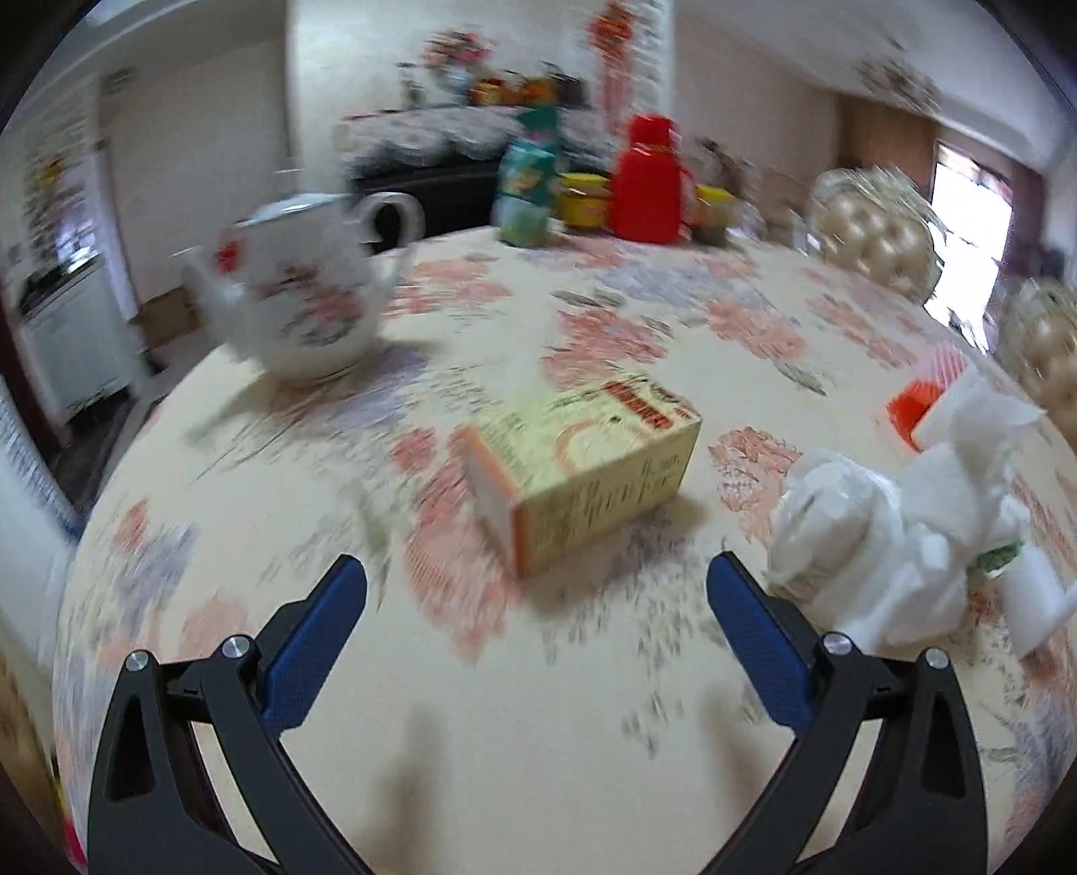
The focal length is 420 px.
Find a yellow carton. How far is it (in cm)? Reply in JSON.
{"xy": [585, 472], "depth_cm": 15.7}
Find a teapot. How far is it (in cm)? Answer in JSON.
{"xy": [303, 297], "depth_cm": 24.3}
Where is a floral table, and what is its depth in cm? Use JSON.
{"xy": [606, 741], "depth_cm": 11.8}
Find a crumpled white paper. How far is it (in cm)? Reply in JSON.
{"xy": [875, 539], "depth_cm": 11.6}
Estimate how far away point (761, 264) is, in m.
0.607
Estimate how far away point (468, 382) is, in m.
0.293
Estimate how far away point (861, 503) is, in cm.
11.9
